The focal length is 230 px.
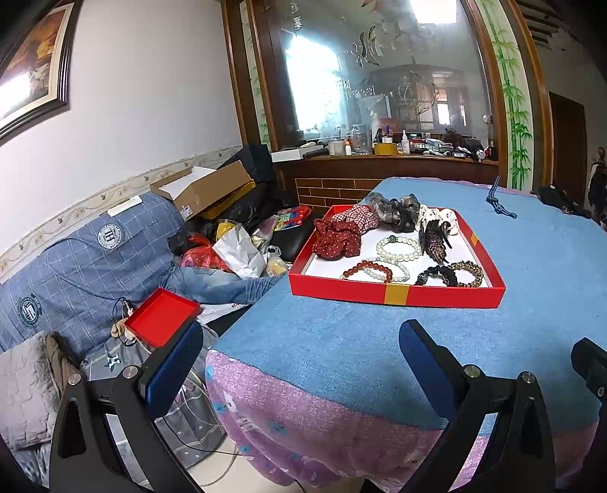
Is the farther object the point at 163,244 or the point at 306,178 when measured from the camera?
the point at 306,178

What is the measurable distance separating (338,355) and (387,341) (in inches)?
1.98

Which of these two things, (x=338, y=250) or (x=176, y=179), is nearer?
(x=338, y=250)

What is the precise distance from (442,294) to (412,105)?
1.109 metres

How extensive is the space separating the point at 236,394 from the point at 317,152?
3.907ft

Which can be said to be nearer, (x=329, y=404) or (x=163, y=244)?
(x=329, y=404)

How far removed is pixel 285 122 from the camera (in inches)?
51.28

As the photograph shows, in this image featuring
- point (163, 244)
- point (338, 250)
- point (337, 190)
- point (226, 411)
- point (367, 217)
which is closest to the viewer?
point (226, 411)

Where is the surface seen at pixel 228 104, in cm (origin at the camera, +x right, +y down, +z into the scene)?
(-55.9, -114.6, 146.0)

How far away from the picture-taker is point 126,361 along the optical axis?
1.894ft

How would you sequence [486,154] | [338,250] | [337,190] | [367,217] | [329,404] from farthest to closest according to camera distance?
[337,190], [486,154], [367,217], [338,250], [329,404]

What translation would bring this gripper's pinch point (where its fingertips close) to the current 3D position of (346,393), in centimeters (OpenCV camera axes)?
(3.6, 7.9, 3.3)

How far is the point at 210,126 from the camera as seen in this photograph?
4.605 ft

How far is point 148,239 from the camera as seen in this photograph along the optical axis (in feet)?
3.104

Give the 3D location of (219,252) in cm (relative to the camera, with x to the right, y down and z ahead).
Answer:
(-32.9, -0.3, 88.8)

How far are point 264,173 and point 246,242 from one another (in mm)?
610

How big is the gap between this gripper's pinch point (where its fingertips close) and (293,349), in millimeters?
102

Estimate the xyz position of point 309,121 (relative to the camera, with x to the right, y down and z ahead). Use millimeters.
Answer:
(50, -824, 1296)

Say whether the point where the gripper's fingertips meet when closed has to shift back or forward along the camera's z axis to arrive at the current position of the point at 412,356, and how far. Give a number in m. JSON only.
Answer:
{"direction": "back", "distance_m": 0.041}

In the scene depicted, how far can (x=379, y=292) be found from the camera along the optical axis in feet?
0.793

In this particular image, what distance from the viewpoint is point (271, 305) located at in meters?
0.280

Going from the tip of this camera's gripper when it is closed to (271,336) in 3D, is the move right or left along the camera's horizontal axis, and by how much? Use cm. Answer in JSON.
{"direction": "left", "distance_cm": 3.2}

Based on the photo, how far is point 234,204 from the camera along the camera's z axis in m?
1.057

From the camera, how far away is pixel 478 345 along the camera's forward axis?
0.551 feet

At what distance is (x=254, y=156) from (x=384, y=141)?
760 mm

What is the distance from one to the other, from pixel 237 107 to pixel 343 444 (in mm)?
1697

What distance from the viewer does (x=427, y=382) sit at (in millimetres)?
72
